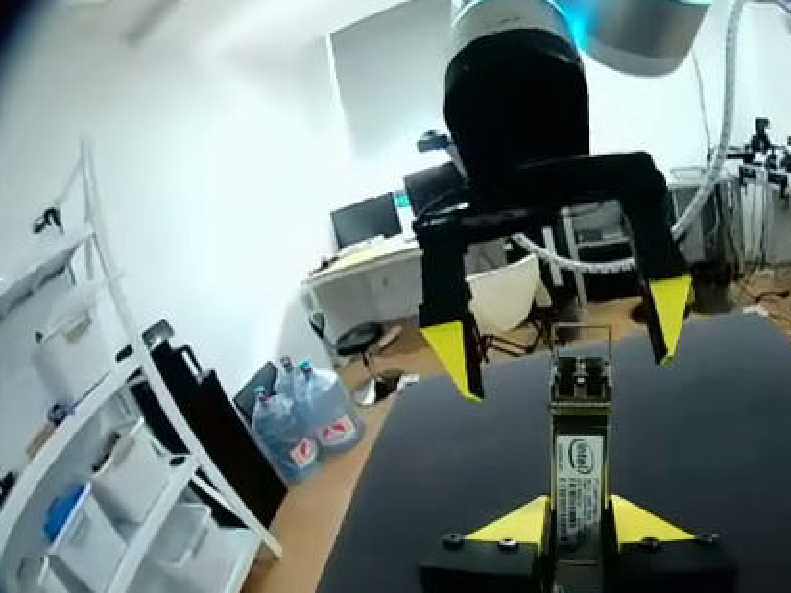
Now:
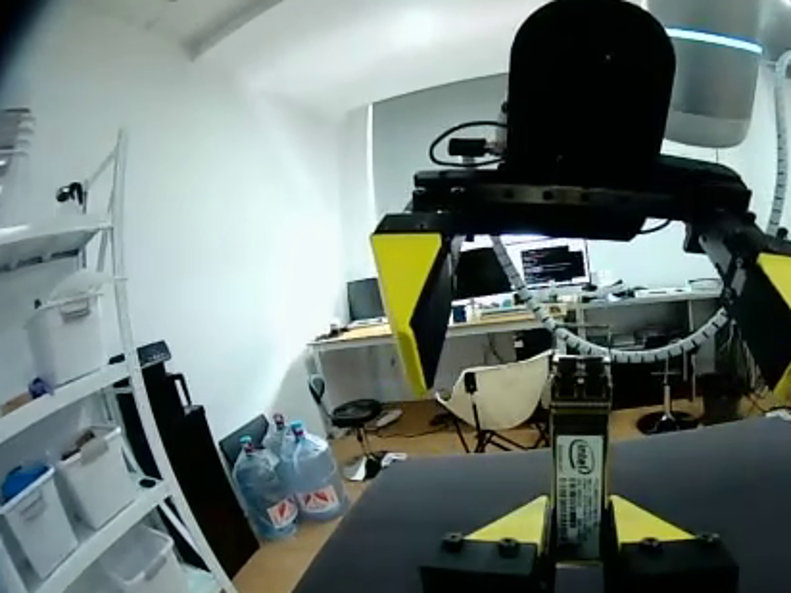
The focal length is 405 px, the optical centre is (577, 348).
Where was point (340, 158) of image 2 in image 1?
[306, 90]
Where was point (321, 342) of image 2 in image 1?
[314, 277]
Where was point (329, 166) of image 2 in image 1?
[295, 105]
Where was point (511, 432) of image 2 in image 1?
[510, 334]
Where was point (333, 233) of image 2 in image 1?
[309, 165]
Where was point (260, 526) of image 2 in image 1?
[285, 470]
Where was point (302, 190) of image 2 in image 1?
[272, 136]
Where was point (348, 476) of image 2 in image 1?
[360, 402]
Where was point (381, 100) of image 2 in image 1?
[338, 30]
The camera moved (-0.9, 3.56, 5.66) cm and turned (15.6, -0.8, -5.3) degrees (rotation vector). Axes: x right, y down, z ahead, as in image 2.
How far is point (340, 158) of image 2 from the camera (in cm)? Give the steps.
Same point in image 1: (306, 90)
Lens distortion: too large to triangulate
Depth by eye ≈ 268.2 cm
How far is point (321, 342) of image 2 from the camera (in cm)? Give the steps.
Same point in image 1: (314, 277)
Lens distortion: too large to triangulate
Depth by eye ≈ 230.4 cm
